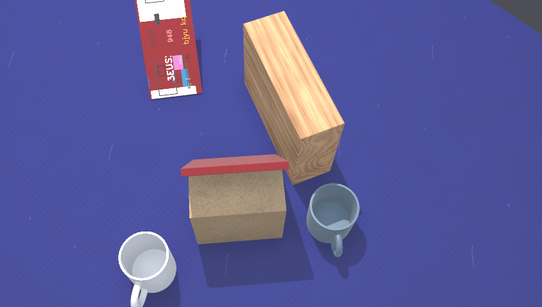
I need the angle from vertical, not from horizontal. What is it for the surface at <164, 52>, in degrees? 53°
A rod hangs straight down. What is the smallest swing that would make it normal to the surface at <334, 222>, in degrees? 0°
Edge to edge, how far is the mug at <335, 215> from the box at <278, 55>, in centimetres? 4.3 centimeters
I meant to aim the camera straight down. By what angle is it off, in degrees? 25°
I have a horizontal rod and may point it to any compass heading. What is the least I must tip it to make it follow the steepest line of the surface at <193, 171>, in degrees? 27°
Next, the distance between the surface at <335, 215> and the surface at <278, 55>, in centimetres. 27.6 centimeters
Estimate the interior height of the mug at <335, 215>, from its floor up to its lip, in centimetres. 7.0 centimeters
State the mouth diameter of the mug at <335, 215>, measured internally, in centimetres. 6.9 centimeters
